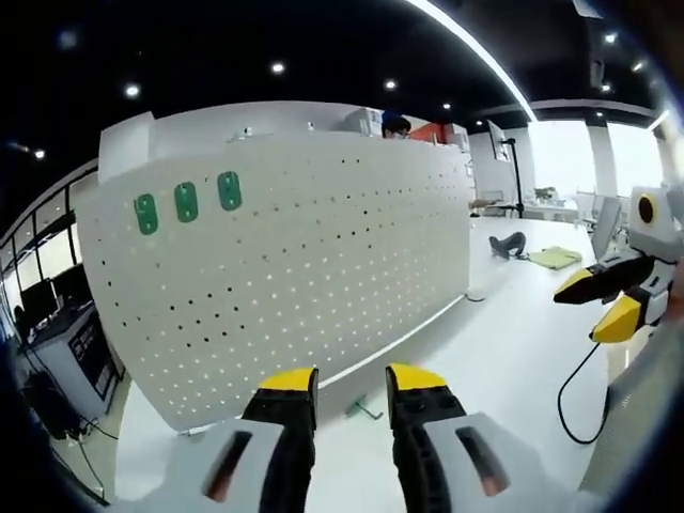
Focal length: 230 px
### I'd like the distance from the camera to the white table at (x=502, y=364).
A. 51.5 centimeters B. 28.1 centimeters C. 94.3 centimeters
B.

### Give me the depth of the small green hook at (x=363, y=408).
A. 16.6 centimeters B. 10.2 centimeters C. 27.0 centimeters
C.

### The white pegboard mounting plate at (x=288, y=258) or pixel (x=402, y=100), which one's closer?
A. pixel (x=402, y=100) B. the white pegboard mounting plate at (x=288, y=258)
B.

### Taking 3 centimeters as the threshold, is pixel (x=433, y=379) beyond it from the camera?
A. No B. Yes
B.

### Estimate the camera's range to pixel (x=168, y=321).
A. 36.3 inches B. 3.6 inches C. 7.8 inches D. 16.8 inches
C.

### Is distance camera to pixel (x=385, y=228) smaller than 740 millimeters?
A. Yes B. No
A.

